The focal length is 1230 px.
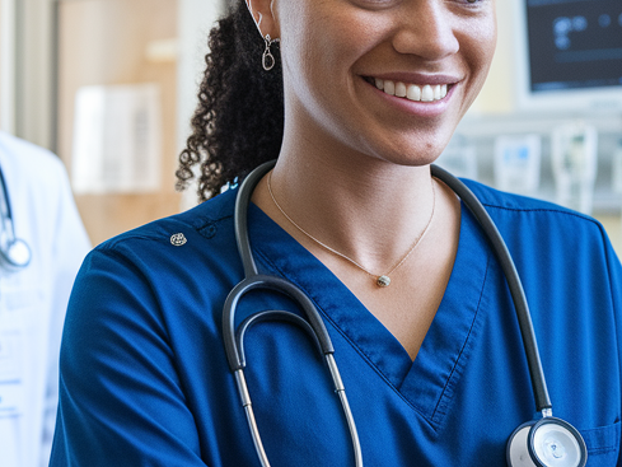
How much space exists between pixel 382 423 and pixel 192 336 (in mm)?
176

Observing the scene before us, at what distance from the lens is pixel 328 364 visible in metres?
1.05

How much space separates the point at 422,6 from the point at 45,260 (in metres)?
1.15

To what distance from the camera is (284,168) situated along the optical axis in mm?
1193

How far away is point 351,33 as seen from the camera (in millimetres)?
1090

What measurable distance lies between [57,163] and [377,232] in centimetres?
124

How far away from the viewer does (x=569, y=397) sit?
1085 mm

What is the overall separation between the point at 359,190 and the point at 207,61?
33 centimetres

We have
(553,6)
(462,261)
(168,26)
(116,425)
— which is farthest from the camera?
(168,26)

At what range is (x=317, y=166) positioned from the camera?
3.82 ft

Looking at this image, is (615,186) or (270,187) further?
(615,186)

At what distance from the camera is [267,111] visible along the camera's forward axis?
4.41 feet

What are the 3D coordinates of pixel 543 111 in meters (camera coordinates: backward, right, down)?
(-2.62, 0.50, -0.26)

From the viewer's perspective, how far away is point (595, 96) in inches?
99.3

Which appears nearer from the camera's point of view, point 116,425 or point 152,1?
point 116,425

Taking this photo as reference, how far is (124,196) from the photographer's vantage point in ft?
12.8

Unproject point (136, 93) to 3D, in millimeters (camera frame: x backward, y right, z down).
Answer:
(-3861, -536, -433)

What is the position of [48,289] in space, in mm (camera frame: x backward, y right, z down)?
(-2077, -433, 93)

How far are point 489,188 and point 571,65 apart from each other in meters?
1.36

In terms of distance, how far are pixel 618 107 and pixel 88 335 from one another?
1.74 m

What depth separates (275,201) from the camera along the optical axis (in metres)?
1.19

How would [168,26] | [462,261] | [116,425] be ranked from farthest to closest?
[168,26], [462,261], [116,425]

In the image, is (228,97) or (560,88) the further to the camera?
(560,88)
